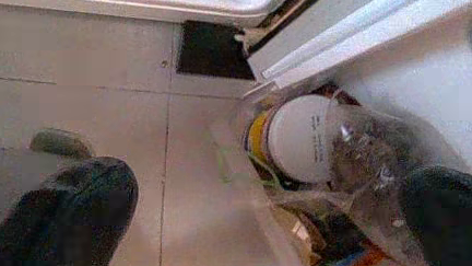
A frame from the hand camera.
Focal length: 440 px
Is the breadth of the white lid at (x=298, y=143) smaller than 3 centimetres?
no
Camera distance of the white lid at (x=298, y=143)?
approx. 396 millimetres
